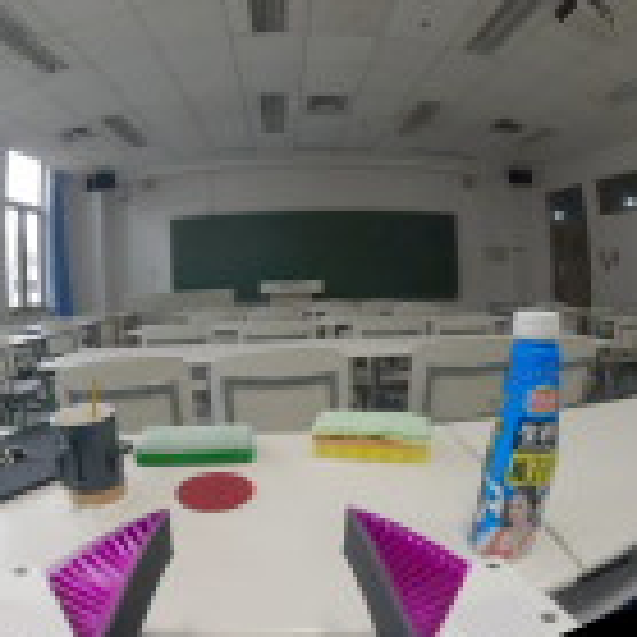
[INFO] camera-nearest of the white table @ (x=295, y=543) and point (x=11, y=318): The white table @ (x=295, y=543).
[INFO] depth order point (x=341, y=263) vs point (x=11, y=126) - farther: Point (x=341, y=263).
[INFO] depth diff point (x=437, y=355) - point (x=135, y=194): -453 cm.
